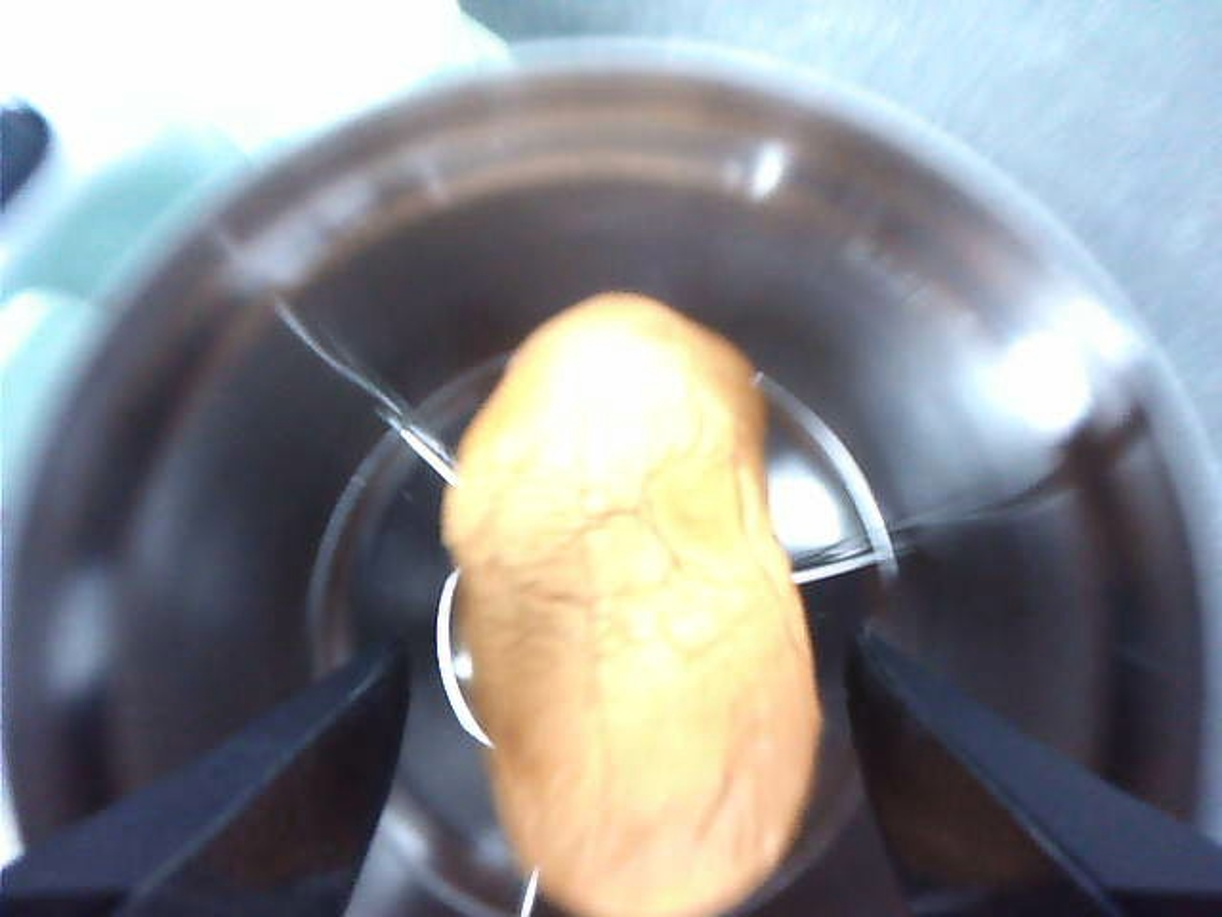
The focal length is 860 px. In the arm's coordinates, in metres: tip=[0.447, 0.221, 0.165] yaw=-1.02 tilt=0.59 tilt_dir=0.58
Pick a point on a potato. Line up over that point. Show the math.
Potato: at (640, 696)
Going straight down, the gripper lands at: (633, 662)
Gap right in the picture ≈ 0.001 m
Gap up in the picture ≈ -0.004 m
Picture right, in the arm's axes = (cos(yaw), sin(yaw)) = (cos(-1.02), sin(-1.02)) = (0.523, -0.852)
Picture up, in the arm's axes = (-sin(yaw), cos(yaw)) = (0.852, 0.523)
Move = gap right × picture right + gap up × picture up = 0.001 × (0.523, -0.852) + (-0.004) × (0.852, 0.523) = (-0.003, -0.003) m
Target = tip + move = (0.447, 0.221) + (-0.003, -0.003) = (0.444, 0.218) m
Length of the move = √((-0.003)² + (-0.003)²) = 0.004 m
Lined up before the move (within 0.02 m)? 0.004 < 0.02, so yes
